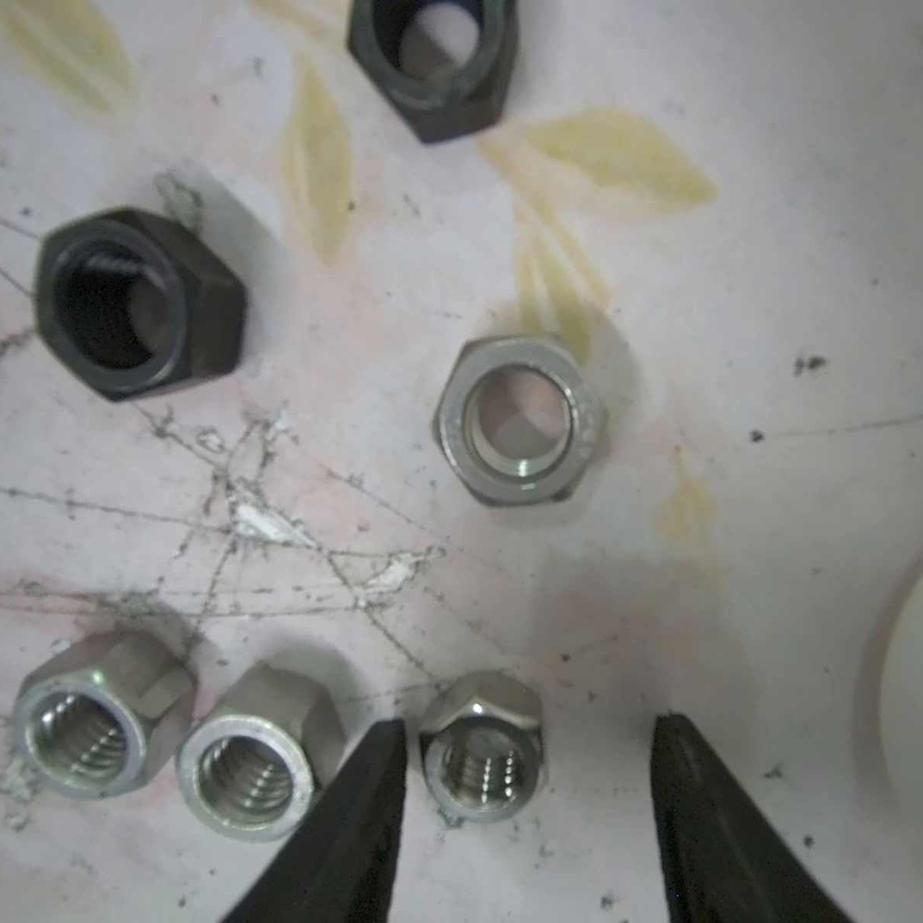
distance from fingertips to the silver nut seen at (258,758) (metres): 0.050
